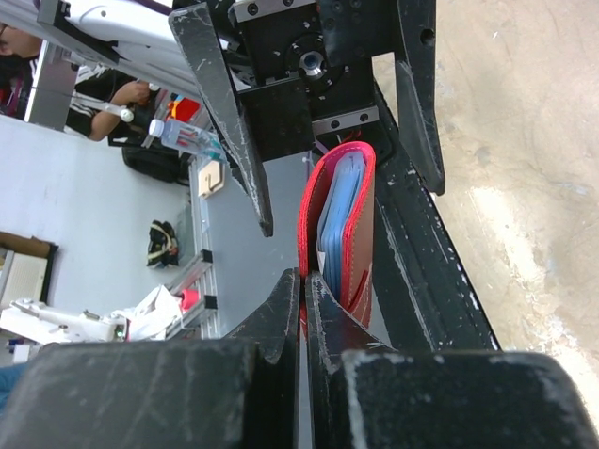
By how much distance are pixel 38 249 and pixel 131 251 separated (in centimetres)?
53.5

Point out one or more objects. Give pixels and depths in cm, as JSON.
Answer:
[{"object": "card holder", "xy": [350, 211], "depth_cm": 14.6}]

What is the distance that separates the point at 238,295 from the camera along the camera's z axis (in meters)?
0.706

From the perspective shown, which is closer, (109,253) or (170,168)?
(109,253)

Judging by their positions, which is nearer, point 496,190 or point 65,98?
point 496,190

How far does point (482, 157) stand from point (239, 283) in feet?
1.600

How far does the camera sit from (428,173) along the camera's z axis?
0.189 meters

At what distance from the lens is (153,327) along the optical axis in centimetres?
88.7

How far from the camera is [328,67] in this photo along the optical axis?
228mm

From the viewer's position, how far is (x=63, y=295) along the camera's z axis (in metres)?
2.161

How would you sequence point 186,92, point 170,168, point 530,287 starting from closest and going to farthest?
point 530,287, point 186,92, point 170,168

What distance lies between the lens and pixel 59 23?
370mm

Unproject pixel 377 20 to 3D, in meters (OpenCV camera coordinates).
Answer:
(0.044, -0.115, 0.207)

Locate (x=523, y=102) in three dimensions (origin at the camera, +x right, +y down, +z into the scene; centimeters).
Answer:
(22.0, -12.0, 35.7)

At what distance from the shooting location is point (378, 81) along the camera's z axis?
0.524 metres

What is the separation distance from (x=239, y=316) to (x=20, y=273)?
195.8cm

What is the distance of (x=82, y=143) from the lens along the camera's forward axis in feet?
8.938

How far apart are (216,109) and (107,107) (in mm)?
1511
